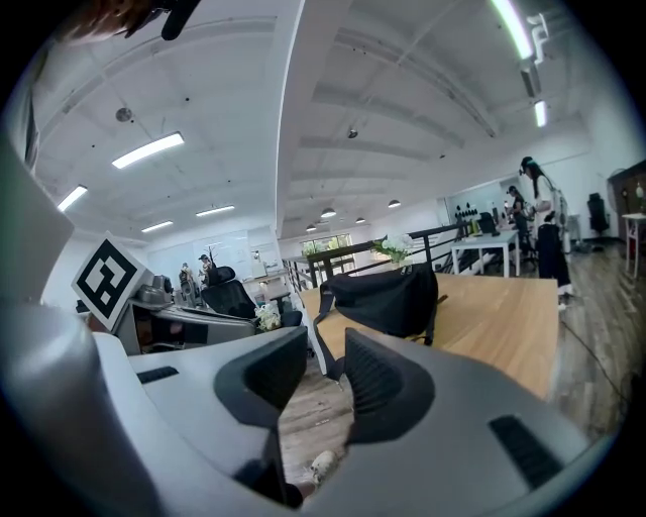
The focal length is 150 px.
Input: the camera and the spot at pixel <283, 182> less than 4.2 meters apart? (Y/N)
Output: Y.
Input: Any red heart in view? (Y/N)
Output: N.
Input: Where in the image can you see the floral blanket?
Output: No floral blanket in this image.
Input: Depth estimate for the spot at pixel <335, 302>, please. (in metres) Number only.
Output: 0.65
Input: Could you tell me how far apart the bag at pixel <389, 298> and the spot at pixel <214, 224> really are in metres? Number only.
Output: 5.90
